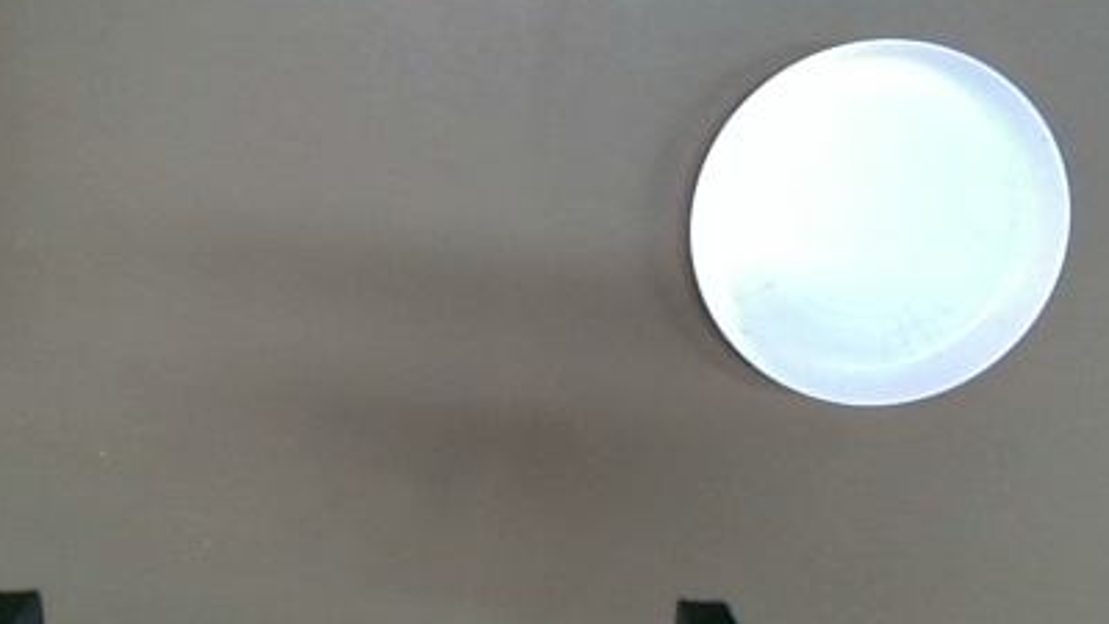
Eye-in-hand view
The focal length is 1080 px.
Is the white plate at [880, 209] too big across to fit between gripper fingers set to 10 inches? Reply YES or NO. NO
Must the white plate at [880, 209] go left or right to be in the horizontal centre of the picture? Left
